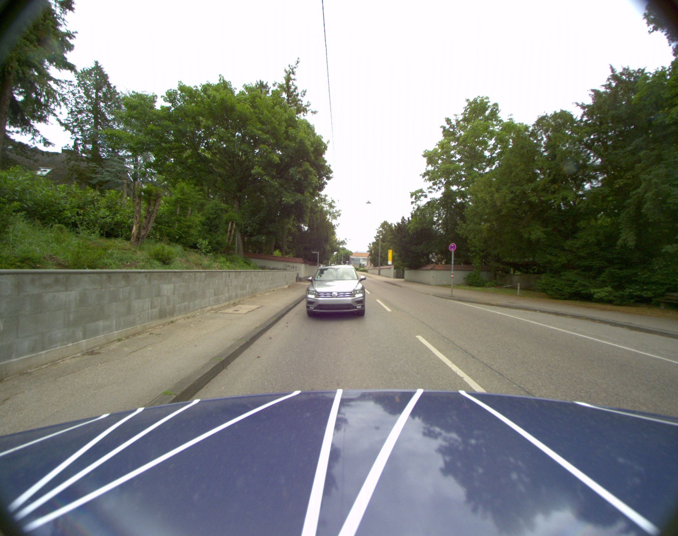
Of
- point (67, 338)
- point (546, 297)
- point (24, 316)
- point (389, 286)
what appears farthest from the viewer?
point (389, 286)

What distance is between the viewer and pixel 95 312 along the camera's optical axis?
3788 millimetres

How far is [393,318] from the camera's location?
752cm

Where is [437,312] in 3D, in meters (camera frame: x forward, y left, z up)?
(8.84, -3.60, -1.54)

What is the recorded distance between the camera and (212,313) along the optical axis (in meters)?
7.30

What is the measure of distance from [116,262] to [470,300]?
14444 mm

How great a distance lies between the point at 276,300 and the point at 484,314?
8542 millimetres

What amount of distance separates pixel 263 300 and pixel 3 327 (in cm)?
800

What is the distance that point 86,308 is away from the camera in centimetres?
366

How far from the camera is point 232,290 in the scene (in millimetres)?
8587

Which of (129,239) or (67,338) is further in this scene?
(129,239)

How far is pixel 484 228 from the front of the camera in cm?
1272

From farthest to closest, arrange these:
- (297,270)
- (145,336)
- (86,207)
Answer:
1. (297,270)
2. (86,207)
3. (145,336)

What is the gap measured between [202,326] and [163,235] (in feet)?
19.3

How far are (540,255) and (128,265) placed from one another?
18.3 m

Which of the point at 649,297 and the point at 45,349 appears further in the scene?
the point at 649,297

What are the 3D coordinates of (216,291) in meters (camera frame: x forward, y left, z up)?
(7.48, 3.90, -0.65)

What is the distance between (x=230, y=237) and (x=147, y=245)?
17.1 ft

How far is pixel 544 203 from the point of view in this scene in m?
13.2

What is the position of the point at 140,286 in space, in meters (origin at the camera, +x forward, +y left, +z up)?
(4.64, 3.90, -0.30)

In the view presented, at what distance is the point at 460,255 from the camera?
24.7m

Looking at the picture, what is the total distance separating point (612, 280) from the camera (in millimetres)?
10796
